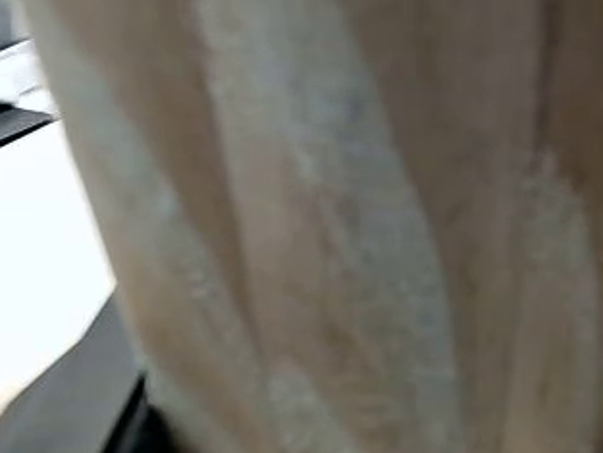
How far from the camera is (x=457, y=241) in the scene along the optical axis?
0.152 feet

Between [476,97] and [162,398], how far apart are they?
0.043m

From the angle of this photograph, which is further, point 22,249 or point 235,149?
point 22,249

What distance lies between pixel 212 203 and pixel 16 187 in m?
0.509

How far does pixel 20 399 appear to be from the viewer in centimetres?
6.6

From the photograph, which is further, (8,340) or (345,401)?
(8,340)

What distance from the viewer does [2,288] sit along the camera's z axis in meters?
0.394

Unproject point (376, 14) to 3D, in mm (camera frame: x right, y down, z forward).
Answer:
(5, -14, 39)

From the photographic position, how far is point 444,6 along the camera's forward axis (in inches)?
1.49

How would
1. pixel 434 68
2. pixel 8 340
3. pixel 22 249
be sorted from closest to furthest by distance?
pixel 434 68, pixel 8 340, pixel 22 249

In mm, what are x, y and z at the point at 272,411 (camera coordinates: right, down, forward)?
(-3, 18, 58)

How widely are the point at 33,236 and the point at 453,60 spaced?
0.450 metres

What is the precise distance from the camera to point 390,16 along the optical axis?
0.127 ft

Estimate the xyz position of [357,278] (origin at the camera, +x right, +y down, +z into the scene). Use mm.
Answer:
(5, 4, 49)

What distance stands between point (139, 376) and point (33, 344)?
314 mm

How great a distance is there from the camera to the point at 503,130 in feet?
0.137

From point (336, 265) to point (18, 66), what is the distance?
726 mm

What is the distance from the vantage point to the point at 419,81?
41 mm

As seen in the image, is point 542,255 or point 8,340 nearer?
point 542,255

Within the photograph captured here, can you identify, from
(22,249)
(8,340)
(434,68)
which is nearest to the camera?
(434,68)

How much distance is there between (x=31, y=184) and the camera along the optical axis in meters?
0.514

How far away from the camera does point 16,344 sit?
13.76 inches
